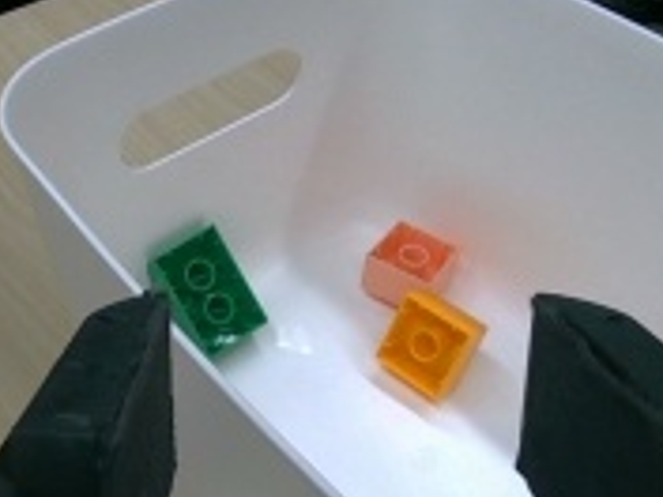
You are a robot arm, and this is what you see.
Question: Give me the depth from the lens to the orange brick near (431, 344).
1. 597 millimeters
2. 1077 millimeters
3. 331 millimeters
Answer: 3

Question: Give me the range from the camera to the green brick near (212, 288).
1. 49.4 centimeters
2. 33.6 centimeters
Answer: 2

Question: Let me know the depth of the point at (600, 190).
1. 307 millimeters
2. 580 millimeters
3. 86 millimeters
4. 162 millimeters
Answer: 1

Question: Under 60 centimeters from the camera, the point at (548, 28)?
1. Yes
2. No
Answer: 1

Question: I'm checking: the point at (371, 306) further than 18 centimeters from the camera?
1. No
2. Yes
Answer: 2

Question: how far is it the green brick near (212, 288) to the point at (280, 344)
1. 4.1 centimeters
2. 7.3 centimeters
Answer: 1

